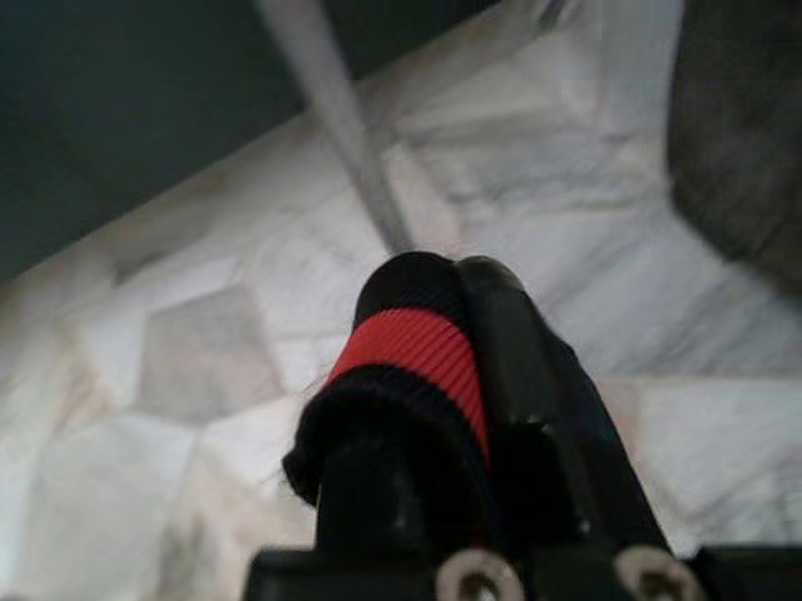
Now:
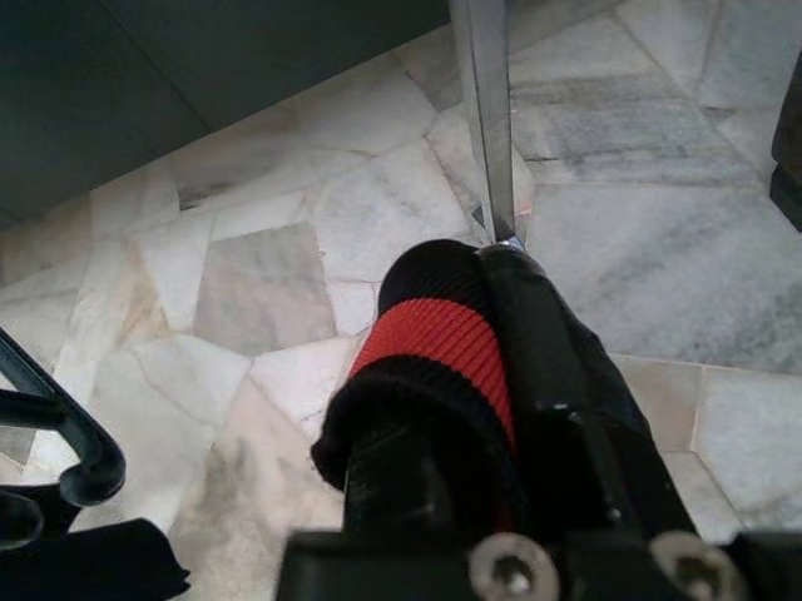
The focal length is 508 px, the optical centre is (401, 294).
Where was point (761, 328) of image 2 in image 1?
[682, 336]
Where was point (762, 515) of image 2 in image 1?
[706, 519]
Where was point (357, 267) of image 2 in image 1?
[298, 322]
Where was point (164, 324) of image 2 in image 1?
[106, 405]
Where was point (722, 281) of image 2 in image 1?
[642, 295]
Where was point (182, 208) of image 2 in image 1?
[115, 283]
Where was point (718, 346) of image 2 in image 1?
[647, 357]
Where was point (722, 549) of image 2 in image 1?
on the gripper
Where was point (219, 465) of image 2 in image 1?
[175, 548]
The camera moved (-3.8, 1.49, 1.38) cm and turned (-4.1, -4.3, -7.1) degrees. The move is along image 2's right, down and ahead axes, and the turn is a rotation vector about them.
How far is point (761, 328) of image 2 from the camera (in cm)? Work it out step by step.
In image 1: (682, 336)
Lens distortion: small
Corrected for the turn = (682, 336) rotated by (4.1, 4.3, 7.1) degrees = (727, 339)
Parallax in x = 727 - 761 = -34 px
Pixels from centre = 727 - 401 = 326 px
Depth = (focal length * move right - pixels from centre * move ahead) / parallax = (508 * (-3.8) - 326 * 1.38) / (-34) = (-1930.4 - 449.88) / (-34) = -2380.28 / (-34) = 70.0 cm
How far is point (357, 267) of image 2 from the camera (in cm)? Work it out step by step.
In image 1: (298, 322)
Lens distortion: small
Corrected for the turn = (298, 322) rotated by (4.1, 4.3, 7.1) degrees = (337, 275)
Parallax in x = 337 - 357 = -20 px
Pixels from centre = 337 - 401 = -64 px
Depth = (focal length * move right - pixels from centre * move ahead) / parallax = (508 * (-3.8) - (-64) * 1.38) / (-20) = (-1930.4 - (-88.32)) / (-20) = -1842.08 / (-20) = 92.1 cm
